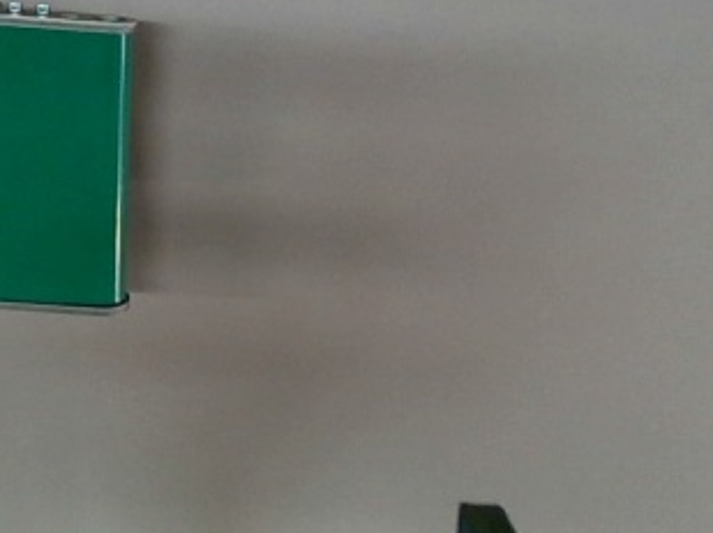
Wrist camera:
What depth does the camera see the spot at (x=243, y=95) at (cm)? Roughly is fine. That's 51 cm.
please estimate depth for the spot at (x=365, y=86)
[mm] I'd say 516 mm.
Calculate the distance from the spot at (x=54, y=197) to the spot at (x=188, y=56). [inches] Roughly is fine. It's about 4 in.
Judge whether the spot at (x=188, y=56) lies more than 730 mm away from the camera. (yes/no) no
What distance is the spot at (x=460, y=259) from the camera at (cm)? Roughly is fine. 57 cm from the camera.
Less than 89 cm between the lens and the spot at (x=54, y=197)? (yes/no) yes
